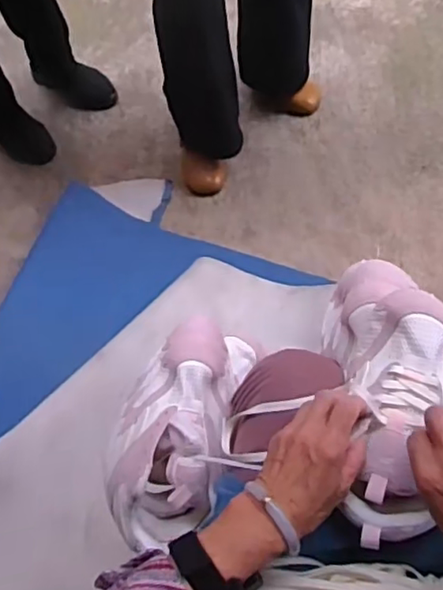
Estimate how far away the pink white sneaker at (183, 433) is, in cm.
67.0
